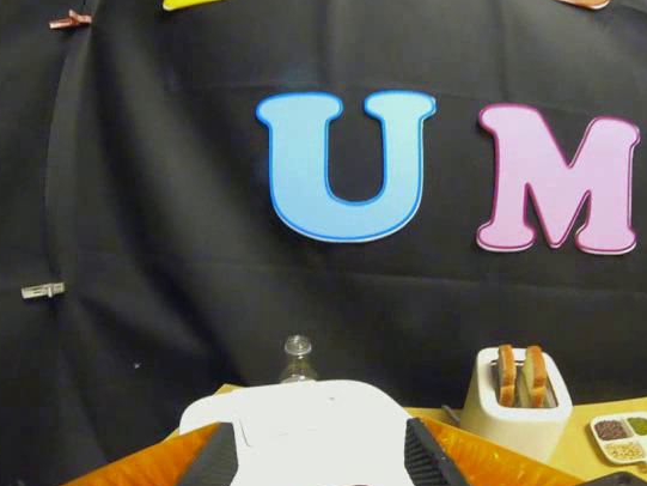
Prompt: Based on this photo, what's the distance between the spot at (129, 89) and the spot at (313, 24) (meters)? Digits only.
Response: 0.428

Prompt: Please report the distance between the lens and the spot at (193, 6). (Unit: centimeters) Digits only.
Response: 67.7

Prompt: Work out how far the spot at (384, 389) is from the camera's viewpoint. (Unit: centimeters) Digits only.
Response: 71.7

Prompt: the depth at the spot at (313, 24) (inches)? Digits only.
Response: 25.9

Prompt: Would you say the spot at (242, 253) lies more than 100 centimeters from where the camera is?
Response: No

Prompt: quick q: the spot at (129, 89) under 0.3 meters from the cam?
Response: No

